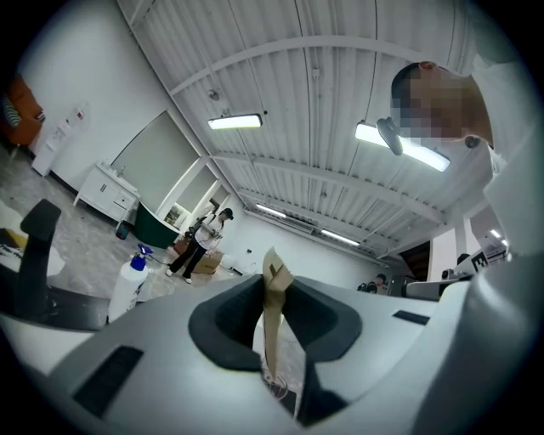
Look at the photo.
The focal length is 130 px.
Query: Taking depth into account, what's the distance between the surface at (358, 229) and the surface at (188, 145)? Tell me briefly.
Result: They're about 16.9 ft apart.
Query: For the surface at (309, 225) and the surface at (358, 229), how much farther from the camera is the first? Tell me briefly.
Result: The surface at (309, 225) is 3.3 ft farther back.
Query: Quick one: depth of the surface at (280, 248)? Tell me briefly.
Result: The depth is 15.3 ft.
